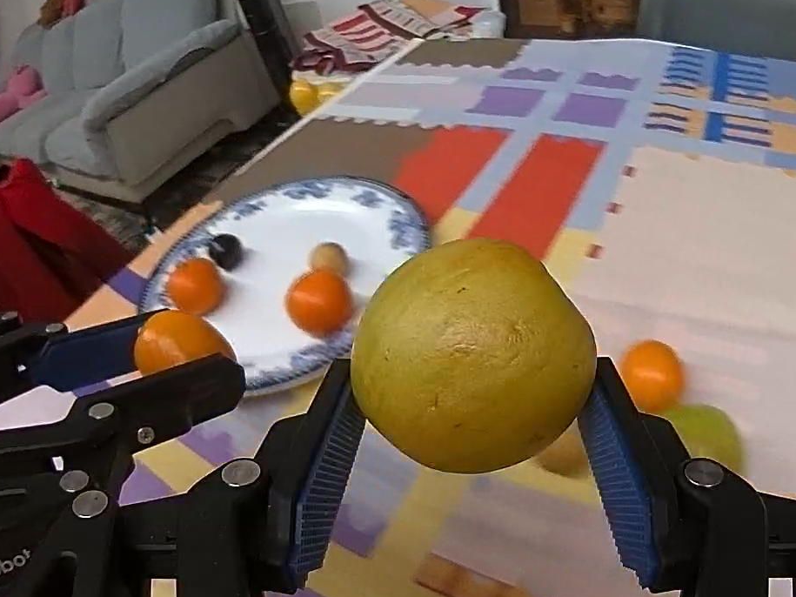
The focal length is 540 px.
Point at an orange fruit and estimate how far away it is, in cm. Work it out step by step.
Pixel: (320, 296)
Edges: (304, 275), (335, 330)
Apparent size = sqrt((335 - 304)^2 + (330 - 275)^2) = 63 px
True size ≈ 3.6 cm
Depth = focal length * true size / apparent size = 540 * 3.6 / 63 = 30.9 cm
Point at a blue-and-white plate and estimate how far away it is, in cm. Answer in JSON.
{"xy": [368, 218], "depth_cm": 39.3}
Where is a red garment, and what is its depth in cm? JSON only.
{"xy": [35, 252], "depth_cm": 46.8}
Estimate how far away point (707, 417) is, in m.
0.19
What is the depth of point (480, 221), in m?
0.38
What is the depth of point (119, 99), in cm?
149.1
